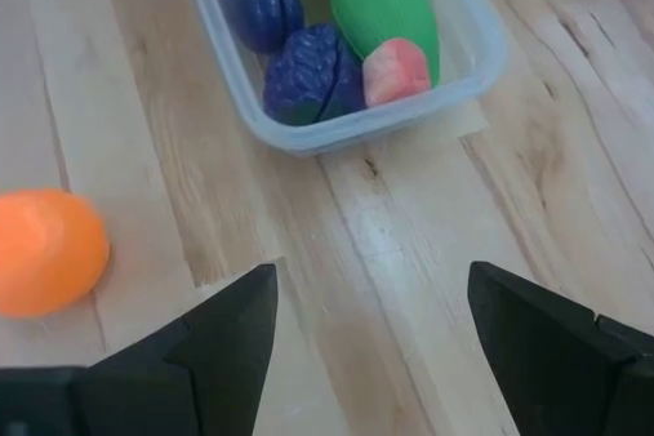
Suppose the orange at x=27, y=244 and the small pink fruit at x=397, y=75 traded containers that were each made to measure. Which would end up with spare room, the orange at x=27, y=244 or the small pink fruit at x=397, y=75? Answer: the small pink fruit
The left gripper takes the small pink fruit at x=397, y=75 and the right gripper takes the orange at x=27, y=244, both held across their width. Which gripper is closed further, right arm or left arm? Answer: left arm
